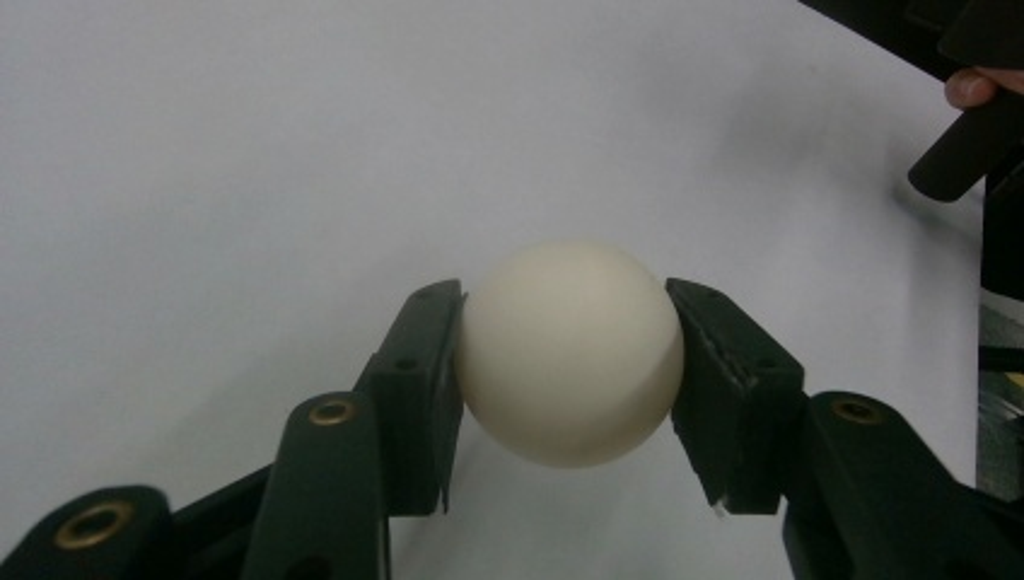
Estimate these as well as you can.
width of the white ball in scene (millimeters) ... 34
viewer distance to the white ball (millimeters) ... 71
